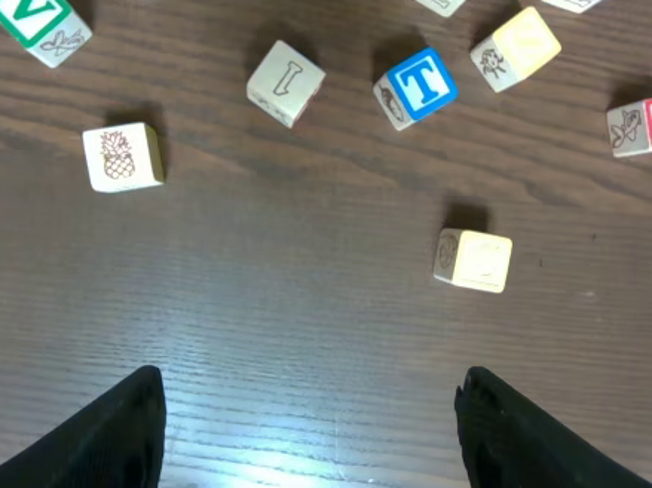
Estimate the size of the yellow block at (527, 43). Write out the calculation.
Actual span ≈ 3.0 cm
Opposite edges: (511, 21), (544, 65)
Span in pixels = √((544 − 511)² + (65 − 21)²) = 55 px
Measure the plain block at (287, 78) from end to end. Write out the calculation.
Actual span ≈ 3.3 cm
Opposite edges: (266, 110), (304, 56)
Span in pixels = √((304 − 266)² + (110 − 56)²) = 66 px
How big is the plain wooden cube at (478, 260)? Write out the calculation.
Actual span ≈ 3.8 cm
Opposite edges: (436, 252), (506, 266)
Span in pixels = √((506 − 436)² + (266 − 252)²) = 71 px
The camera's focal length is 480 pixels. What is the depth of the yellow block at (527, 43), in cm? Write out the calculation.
Depth = focal length × actual span ÷ span in pixels = 480 × 3.0 ÷ 55 = 26.2 cm
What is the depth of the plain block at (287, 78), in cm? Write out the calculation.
Depth = focal length × actual span ÷ span in pixels = 480 × 3.3 ÷ 66 = 24.0 cm
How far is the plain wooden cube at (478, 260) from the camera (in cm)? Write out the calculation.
Depth = focal length × actual span ÷ span in pixels = 480 × 3.8 ÷ 71 = 25.7 cm
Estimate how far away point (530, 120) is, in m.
0.292
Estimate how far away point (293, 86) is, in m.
0.245
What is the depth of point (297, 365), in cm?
28.0
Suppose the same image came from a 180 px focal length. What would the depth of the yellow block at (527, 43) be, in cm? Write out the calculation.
Depth = focal length × actual span ÷ span in pixels = 180 × 3.0 ÷ 55 = 9.8 cm
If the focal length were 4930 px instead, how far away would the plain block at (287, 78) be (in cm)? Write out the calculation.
Depth = focal length × actual span ÷ span in pixels = 4930 × 3.3 ÷ 66 = 246.5 cm
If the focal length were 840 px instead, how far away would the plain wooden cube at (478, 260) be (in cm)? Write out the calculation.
Depth = focal length × actual span ÷ span in pixels = 840 × 3.8 ÷ 71 = 45.0 cm
